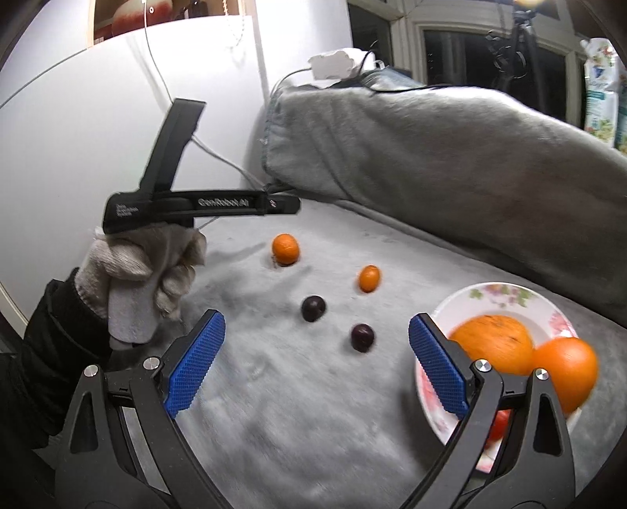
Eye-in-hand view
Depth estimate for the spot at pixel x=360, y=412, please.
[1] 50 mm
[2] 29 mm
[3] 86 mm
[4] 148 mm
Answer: 4
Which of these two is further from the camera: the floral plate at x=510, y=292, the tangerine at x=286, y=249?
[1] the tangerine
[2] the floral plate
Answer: 1
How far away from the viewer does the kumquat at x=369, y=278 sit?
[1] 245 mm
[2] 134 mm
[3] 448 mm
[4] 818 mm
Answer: 1
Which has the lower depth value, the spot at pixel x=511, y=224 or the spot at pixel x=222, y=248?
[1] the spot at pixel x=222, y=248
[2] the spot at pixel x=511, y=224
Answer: 2
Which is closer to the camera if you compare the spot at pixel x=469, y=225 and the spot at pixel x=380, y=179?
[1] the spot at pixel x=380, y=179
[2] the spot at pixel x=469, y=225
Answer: 2
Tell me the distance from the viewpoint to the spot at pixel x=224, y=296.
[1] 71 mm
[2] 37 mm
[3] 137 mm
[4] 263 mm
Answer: 4
